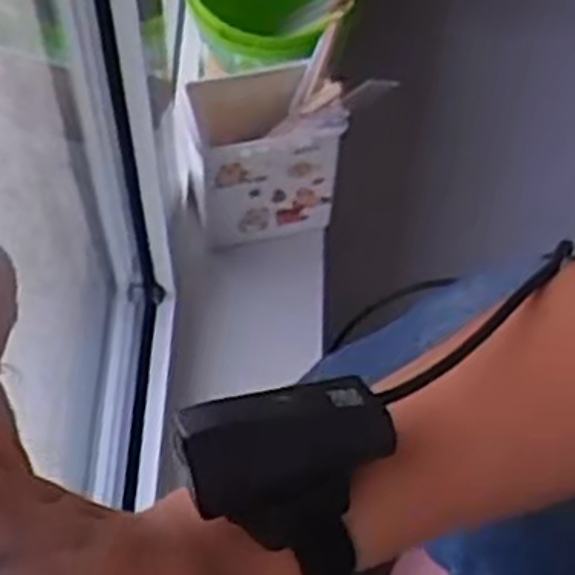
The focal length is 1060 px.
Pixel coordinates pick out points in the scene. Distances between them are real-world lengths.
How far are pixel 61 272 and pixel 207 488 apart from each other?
505 mm

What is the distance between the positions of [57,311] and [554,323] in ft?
1.652

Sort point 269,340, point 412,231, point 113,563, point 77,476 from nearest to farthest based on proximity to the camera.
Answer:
1. point 113,563
2. point 77,476
3. point 269,340
4. point 412,231

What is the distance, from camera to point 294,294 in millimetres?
918

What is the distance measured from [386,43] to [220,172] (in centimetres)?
71.1

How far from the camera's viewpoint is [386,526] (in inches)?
14.70

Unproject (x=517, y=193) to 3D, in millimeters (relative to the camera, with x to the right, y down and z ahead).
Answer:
(348, -141, 1611)

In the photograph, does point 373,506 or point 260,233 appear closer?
point 373,506

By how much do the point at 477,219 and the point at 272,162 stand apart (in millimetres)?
873

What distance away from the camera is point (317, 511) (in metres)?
0.351

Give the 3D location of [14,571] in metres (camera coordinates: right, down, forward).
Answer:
(-0.068, 0.071, 0.264)

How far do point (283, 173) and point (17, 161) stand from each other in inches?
8.20

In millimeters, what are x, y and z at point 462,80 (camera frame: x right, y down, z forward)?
(245, -288, 1502)

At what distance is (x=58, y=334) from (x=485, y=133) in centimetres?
91.2

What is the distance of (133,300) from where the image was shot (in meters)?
0.792

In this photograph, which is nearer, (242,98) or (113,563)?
(113,563)

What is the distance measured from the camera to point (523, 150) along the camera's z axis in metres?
1.580

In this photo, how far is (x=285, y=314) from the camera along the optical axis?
3.054ft

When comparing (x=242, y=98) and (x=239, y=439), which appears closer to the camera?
(x=239, y=439)

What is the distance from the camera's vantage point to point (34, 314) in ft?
2.734

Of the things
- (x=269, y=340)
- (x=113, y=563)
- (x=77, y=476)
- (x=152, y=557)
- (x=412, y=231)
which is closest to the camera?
(x=113, y=563)

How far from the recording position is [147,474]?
813mm

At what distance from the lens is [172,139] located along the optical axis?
0.816 meters
